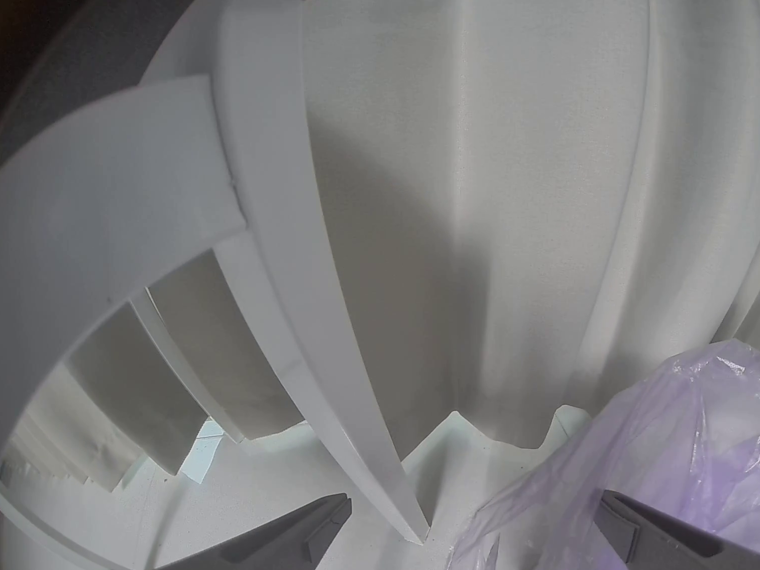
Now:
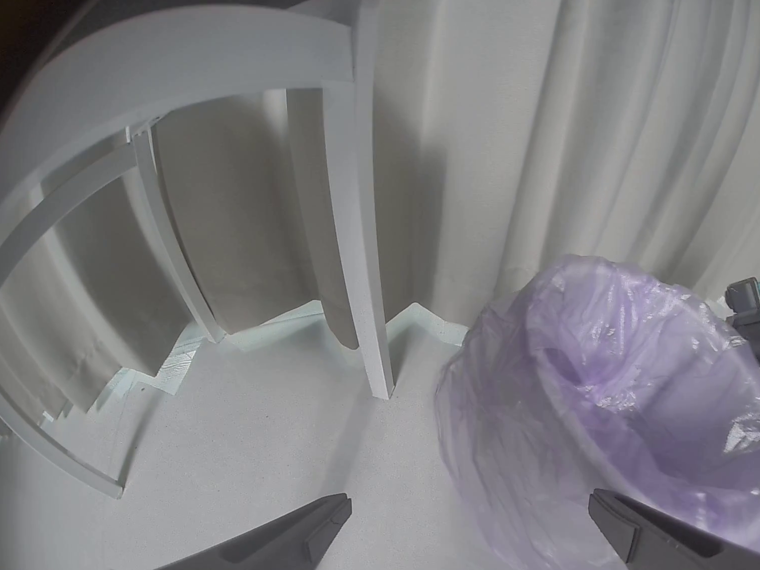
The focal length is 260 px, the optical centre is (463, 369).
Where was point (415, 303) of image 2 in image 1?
[455, 412]
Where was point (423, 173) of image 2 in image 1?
[458, 269]
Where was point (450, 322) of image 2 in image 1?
[495, 440]
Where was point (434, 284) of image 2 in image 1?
[478, 399]
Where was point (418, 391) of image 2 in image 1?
[460, 533]
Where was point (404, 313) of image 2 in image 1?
[442, 425]
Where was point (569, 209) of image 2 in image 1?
[652, 302]
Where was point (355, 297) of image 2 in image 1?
[373, 496]
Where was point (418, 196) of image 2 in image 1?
[453, 298]
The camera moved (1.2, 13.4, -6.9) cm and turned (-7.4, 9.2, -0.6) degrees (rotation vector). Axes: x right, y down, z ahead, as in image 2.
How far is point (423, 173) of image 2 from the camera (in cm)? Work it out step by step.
In image 1: (458, 269)
Lens distortion: too large to triangulate
Depth ≈ 29.4 cm
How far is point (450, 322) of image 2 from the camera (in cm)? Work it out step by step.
In image 1: (495, 440)
Lens distortion: small
Without the rotation = (495, 440) rotated by (7.4, -9.2, 0.6) degrees = (452, 405)
Shift in y = 405 − 322 = 83 px
Pixels from centre = 405 − 369 = 36 px
Depth = (focal length × move down − pixels from centre × move ahead) ÷ shift = (260 × 13.4 − 36 × (-6.9)) ÷ 83 = (3484 − (-248.4)) ÷ 83 = 3732.4 ÷ 83 = 45.0 cm
